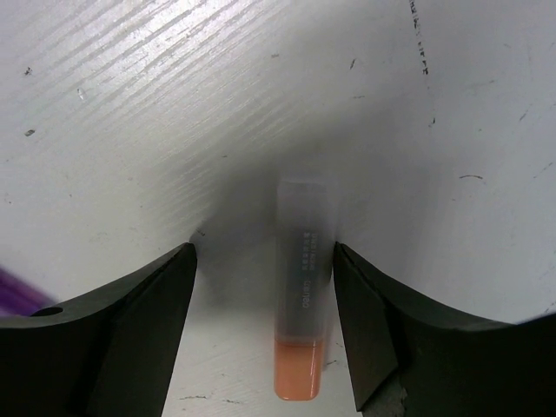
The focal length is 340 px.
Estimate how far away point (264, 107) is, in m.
0.122
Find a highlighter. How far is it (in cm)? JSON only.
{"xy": [306, 213], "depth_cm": 13.3}
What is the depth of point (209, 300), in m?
0.163
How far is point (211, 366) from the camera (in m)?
0.185
